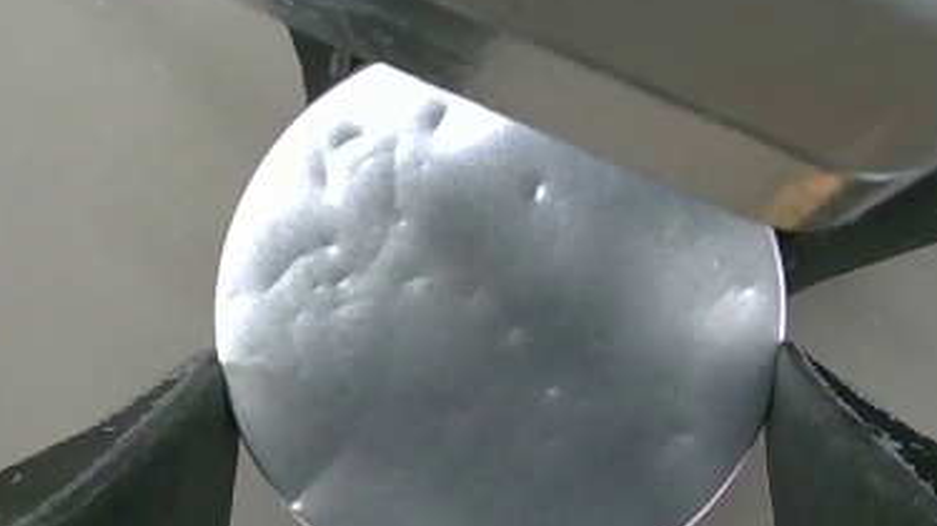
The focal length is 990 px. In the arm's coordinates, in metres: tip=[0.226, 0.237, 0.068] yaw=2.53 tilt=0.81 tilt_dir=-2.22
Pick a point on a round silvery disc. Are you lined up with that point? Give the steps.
Round silvery disc: at (497, 346)
Where the gripper would land if it went straight down: (508, 386)
Offset right in the image ≈ -0.002 m
Offset up in the image ≈ 0.008 m
Image right, in the arm's axes = (cos(yaw), sin(yaw)) = (cos(2.53), sin(2.53)) = (-0.819, 0.574)
Image up, in the arm's axes = (-sin(yaw), cos(yaw)) = (-0.574, -0.819)
Move = offset right × image right + offset up × image up = -0.002 × (-0.819, 0.574) + 0.008 × (-0.574, -0.819) = (-0.003, -0.008) m
Target = tip + move = (0.226, 0.237) + (-0.003, -0.008) = (0.223, 0.229) m
Length of the move = √((-0.003)² + (-0.008)²) = 0.009 m
Lined up (within 0.02 m)? 0.009 < 0.02, so yes
